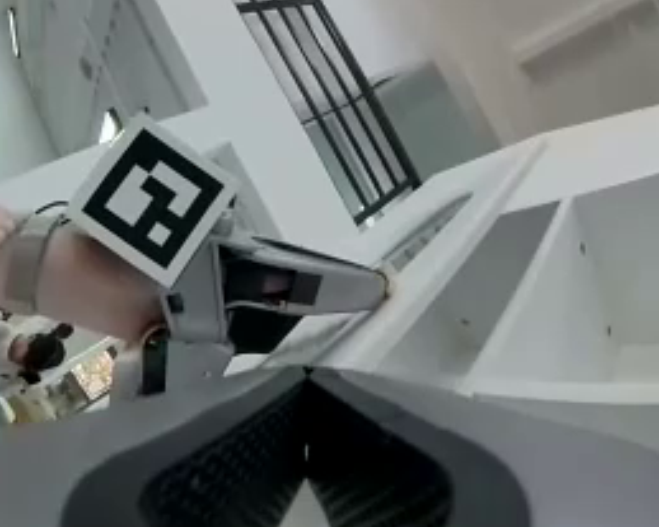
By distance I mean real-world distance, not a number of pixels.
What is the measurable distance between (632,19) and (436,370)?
4.41 m

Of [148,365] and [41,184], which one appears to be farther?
[41,184]

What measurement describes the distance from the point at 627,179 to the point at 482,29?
4.24 metres

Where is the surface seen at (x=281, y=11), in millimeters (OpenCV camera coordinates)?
(-320, -1671, 2203)

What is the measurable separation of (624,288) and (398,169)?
7.981 ft

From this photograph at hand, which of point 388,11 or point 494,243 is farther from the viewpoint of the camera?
point 388,11

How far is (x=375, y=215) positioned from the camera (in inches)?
93.86

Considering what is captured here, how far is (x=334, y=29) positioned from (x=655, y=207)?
8.696 feet

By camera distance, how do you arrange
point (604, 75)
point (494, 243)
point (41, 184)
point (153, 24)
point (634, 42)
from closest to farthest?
point (494, 243), point (41, 184), point (153, 24), point (634, 42), point (604, 75)

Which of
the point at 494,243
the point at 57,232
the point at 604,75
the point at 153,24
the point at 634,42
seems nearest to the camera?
the point at 57,232

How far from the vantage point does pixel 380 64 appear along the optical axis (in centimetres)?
305.5

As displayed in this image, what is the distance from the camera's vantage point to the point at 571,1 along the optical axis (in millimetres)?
3087

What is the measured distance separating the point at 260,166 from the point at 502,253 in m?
1.45

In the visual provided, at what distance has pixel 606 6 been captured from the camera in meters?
2.87

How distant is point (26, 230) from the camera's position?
0.19m

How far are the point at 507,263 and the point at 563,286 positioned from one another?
0.18m

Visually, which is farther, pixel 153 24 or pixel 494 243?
pixel 153 24

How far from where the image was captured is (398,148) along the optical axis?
2.61 m

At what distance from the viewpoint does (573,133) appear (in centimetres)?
159.6

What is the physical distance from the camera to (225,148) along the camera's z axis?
1739 millimetres

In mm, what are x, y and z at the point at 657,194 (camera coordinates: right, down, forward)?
(373, -61, 359)

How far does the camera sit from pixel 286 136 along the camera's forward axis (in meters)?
1.90

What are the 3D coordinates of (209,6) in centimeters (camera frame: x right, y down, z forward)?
(-64.5, -135.5, 170.3)
